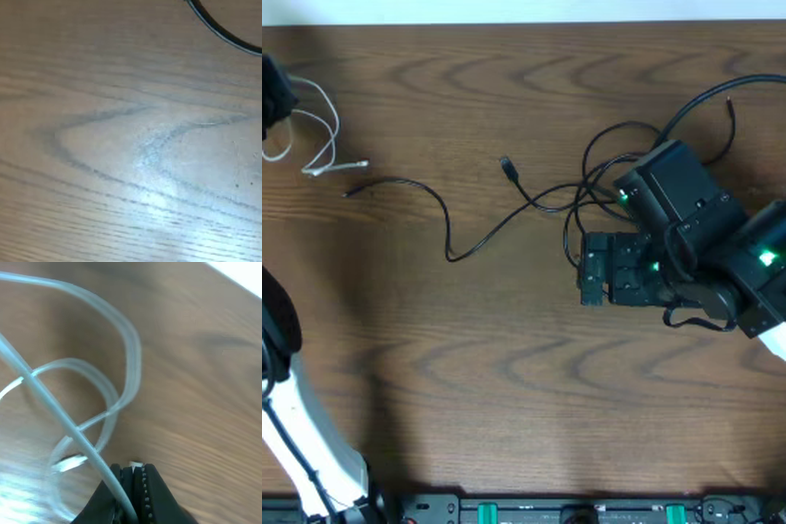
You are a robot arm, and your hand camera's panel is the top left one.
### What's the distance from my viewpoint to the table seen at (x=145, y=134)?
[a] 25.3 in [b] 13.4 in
b

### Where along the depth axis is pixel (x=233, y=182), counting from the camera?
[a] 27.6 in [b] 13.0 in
b

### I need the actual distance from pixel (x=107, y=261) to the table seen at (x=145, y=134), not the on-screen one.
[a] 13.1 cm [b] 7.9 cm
a

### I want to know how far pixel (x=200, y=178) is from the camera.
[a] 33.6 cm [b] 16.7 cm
a

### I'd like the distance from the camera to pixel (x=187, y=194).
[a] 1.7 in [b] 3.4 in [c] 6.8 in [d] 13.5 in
d

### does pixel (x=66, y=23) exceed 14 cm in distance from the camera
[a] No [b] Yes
b

